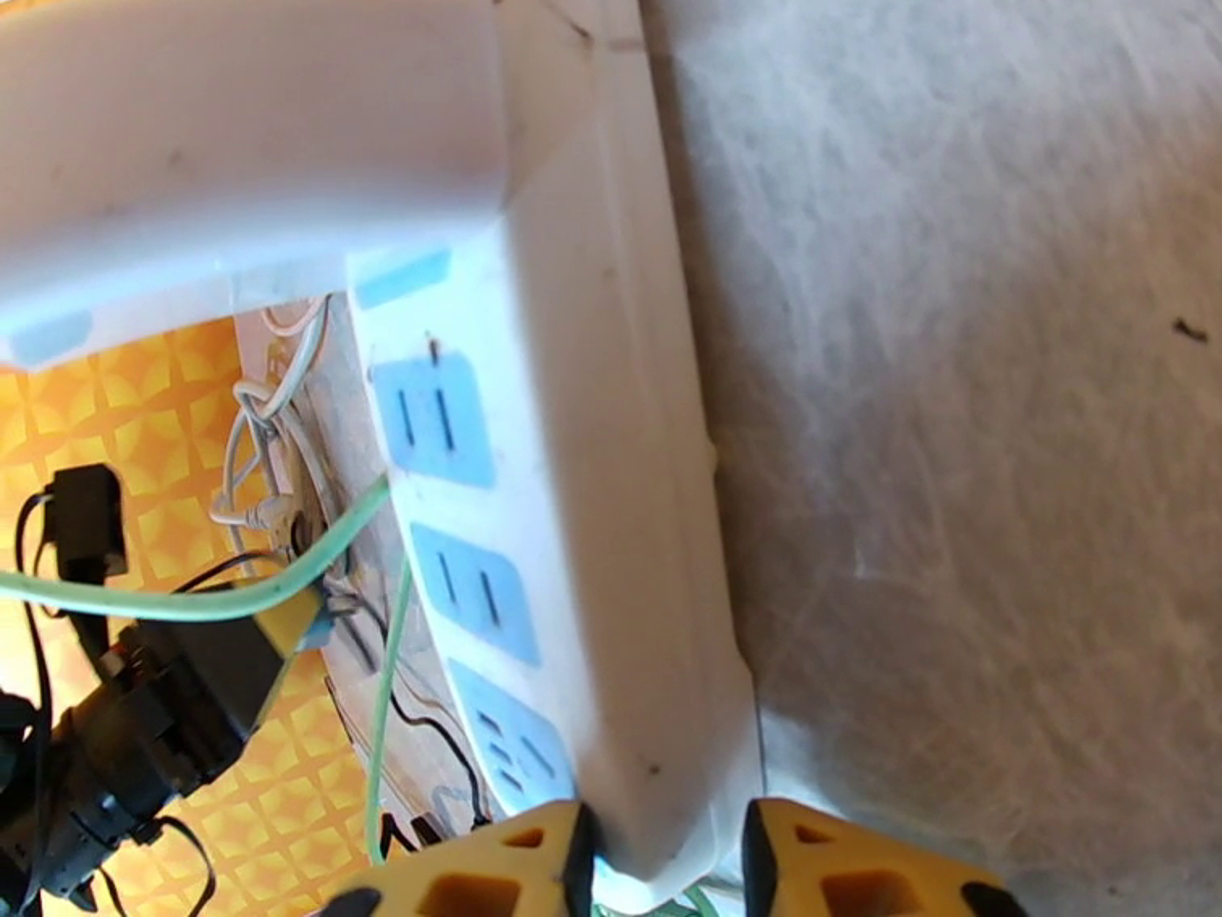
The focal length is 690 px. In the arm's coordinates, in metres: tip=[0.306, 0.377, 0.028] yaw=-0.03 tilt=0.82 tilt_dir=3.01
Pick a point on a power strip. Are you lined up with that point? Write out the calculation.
Power strip: at (527, 354)
Spot straight below the gripper: (683, 800)
Error right in the image: about -0.012 m
Error up in the image: about 0.065 m
Image right, in the arm's axes = (cos(yaw), sin(yaw)) = (cos(-0.03), sin(-0.03)) = (1.000, -0.030)
Image up, in the arm's axes = (-sin(yaw), cos(yaw)) = (0.030, 1.000)
Move = error right * image right + error up * image up = -0.012 * (1.000, -0.030) + 0.065 * (0.030, 1.000) = (-0.010, 0.065) m
Goal = tip + move = (0.306, 0.377) + (-0.010, 0.065) = (0.296, 0.442) m
Distance to move = sqrt((-0.010)^2 + 0.065^2) = 0.066 m
Lined up (within 0.02 m)? 0.066 >= 0.02, so no
